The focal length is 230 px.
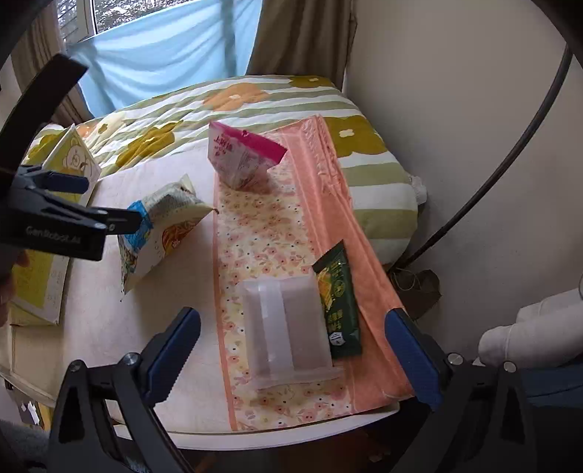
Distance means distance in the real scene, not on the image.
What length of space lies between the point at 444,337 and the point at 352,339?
75.5cm

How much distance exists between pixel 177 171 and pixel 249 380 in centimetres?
30.8

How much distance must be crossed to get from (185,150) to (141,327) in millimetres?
581

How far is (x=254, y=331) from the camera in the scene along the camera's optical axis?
0.17 metres

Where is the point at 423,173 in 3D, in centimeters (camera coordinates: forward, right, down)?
(69.5, 47.0, -23.1)

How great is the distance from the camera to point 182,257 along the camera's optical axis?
234 mm

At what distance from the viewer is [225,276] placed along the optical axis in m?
0.22

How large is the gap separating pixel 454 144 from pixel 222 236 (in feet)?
2.27

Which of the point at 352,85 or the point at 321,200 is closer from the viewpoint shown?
the point at 321,200

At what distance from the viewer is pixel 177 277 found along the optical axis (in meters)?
0.22

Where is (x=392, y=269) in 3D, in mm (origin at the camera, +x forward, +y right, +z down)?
(665, 319, 103)

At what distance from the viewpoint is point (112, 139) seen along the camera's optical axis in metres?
0.73

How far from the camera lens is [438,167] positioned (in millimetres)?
613

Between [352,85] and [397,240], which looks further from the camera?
[352,85]

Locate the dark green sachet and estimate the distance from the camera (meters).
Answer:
(337, 301), 0.178 meters

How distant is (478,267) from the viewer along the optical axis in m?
0.49

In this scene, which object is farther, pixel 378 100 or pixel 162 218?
pixel 378 100

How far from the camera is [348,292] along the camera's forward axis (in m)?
0.17
